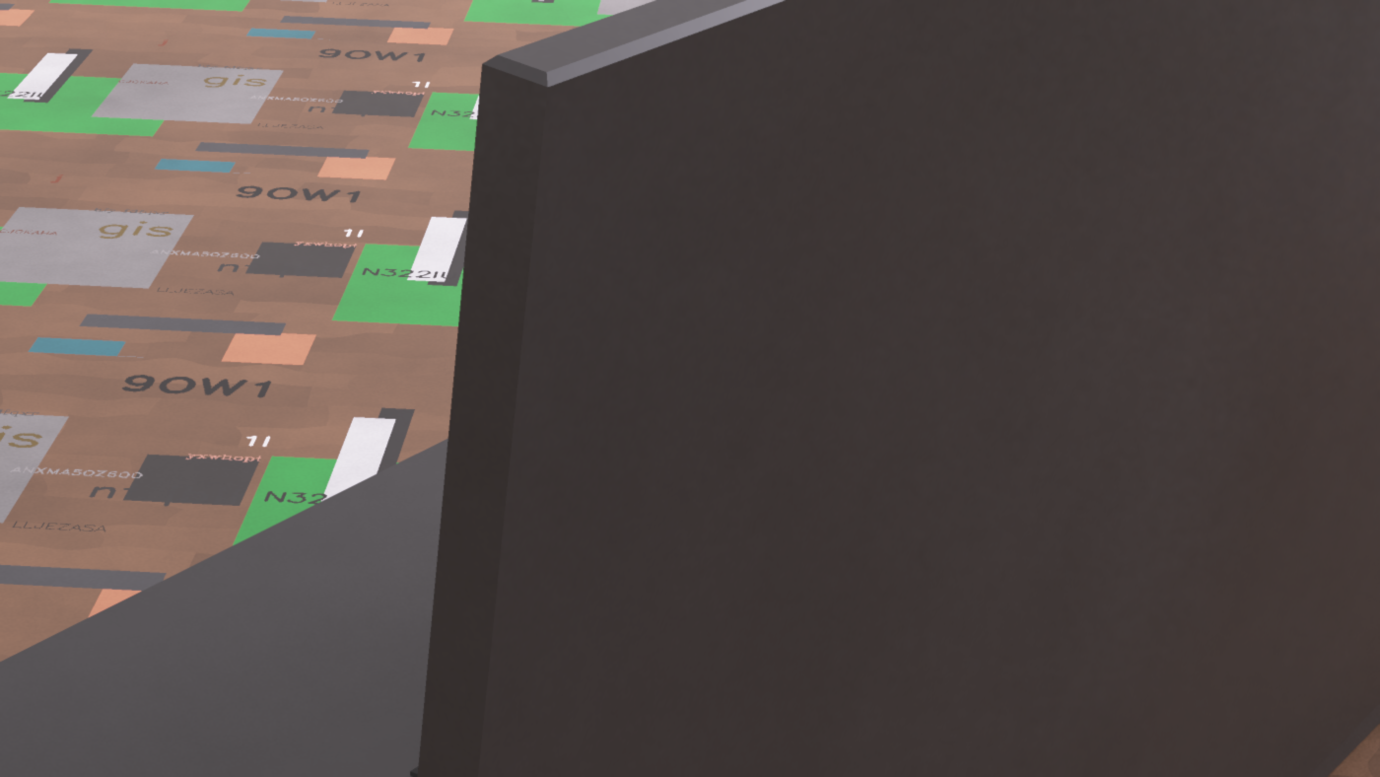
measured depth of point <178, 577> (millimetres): 665
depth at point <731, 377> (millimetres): 332
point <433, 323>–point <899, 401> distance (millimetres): 489
